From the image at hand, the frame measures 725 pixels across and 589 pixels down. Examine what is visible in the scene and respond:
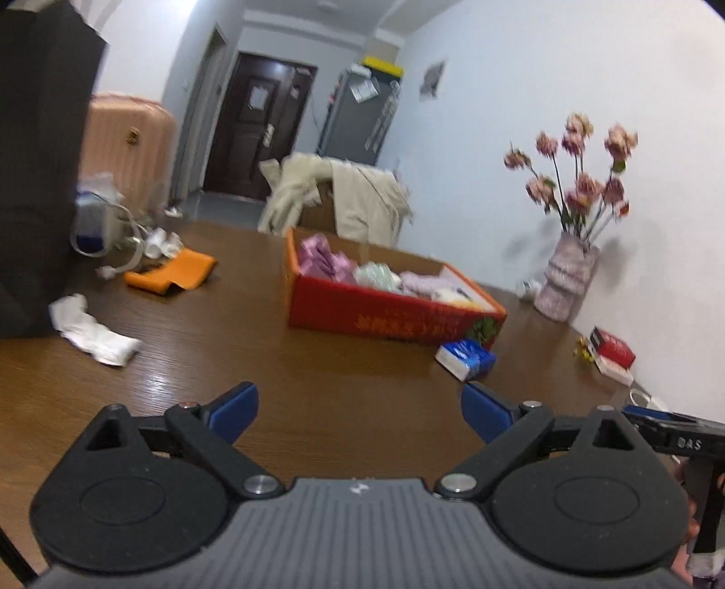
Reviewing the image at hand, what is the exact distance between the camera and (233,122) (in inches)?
158.35

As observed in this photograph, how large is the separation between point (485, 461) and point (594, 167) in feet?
3.697

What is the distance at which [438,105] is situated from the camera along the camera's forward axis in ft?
6.429

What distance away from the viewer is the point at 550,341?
2.207ft

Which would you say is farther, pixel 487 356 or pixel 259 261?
pixel 259 261

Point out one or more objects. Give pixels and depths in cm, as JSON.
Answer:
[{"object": "crumpled white cloth", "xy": [93, 333], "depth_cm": 25.5}]

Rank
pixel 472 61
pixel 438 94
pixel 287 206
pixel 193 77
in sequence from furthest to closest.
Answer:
1. pixel 193 77
2. pixel 438 94
3. pixel 472 61
4. pixel 287 206

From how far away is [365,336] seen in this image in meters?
0.445

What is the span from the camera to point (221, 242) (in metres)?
0.610

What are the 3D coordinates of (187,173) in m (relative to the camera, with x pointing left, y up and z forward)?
(2.125, 1.577, 3.546)

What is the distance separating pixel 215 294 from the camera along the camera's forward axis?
429 millimetres

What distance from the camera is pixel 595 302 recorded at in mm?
801

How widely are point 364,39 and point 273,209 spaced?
400.7 centimetres

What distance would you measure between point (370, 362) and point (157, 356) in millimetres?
239

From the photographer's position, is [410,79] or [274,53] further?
[274,53]

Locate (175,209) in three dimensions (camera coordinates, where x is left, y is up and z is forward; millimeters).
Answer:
(1850, 924, 2915)

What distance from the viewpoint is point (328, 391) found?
1.073ft

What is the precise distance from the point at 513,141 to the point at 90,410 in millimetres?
1555
